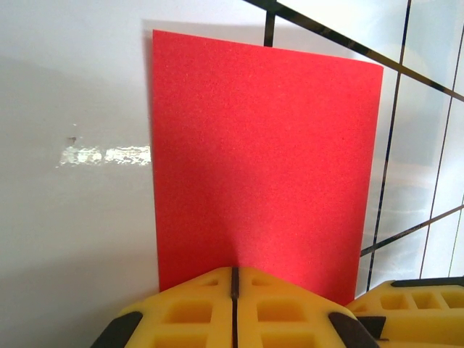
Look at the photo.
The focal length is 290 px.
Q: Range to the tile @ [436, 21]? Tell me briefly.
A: 17.1 cm from the camera.
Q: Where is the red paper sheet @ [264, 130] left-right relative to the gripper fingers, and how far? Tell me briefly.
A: Best guess: 0.9 cm to the right.
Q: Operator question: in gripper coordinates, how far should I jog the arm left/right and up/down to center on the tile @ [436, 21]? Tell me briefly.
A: You'd move 12.2 cm to the right and 7.9 cm up.
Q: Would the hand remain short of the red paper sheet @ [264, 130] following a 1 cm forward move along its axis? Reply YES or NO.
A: YES
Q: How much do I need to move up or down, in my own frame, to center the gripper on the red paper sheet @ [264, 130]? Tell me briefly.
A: 4.4 cm up in the wrist view.
